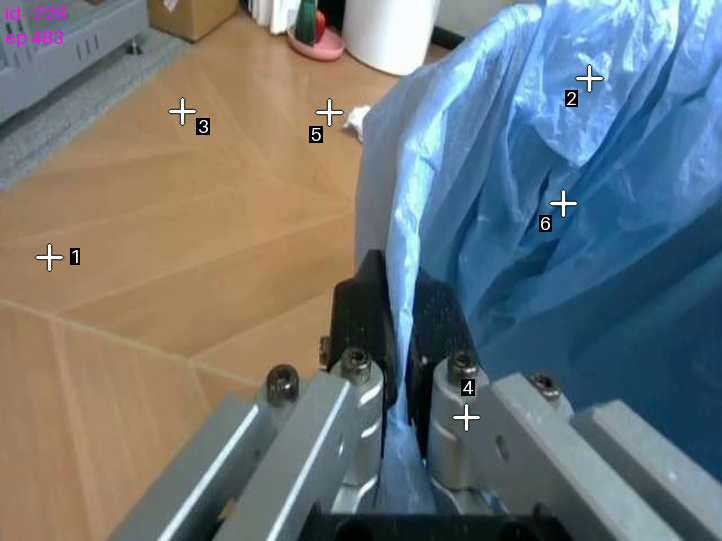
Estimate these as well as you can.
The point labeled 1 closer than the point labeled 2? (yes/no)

no

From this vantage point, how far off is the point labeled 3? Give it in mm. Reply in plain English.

910mm, roughly.

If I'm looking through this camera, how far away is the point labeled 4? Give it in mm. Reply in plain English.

Close to 86mm.

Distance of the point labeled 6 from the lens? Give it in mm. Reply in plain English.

It's 178mm away.

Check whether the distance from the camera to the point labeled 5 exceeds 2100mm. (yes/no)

no

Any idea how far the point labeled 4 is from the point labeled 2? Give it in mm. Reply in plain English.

Close to 122mm.

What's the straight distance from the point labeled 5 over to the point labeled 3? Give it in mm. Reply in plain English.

I'd say 404mm.

